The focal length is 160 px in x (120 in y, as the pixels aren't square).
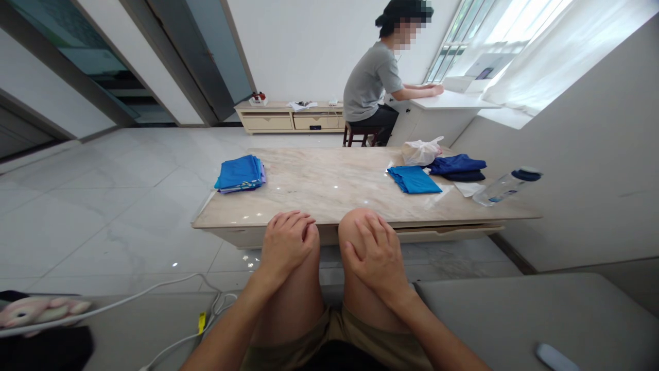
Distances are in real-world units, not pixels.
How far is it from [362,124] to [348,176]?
0.816 metres

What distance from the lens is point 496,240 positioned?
96.1cm

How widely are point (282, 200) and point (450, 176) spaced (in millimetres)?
814

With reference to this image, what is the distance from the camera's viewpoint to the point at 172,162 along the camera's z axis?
1.714 meters

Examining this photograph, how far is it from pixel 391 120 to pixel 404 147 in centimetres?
69.8

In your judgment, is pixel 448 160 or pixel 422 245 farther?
pixel 422 245

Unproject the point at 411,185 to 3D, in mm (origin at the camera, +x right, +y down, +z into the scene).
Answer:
(384, -5, 727)

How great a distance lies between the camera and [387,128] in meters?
1.423

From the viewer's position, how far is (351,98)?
1168 millimetres

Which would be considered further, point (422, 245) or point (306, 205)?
point (422, 245)

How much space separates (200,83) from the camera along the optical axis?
2149 mm

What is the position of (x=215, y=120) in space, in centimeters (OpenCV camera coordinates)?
(-178.1, -139.1, 256.6)

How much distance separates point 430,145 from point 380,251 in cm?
77.5

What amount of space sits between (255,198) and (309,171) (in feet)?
1.035

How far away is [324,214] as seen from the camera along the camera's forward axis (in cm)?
61.4

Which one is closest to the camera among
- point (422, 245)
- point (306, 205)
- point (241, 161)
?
point (306, 205)

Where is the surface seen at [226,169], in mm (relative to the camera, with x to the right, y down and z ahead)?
(-456, -98, 732)

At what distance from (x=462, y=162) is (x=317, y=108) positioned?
1.751 metres

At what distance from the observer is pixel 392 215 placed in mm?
606

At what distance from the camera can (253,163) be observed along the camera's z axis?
0.765m

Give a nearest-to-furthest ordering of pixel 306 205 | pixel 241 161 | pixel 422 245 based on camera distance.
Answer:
pixel 306 205 < pixel 241 161 < pixel 422 245

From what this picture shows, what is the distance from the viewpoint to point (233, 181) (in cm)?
69.0
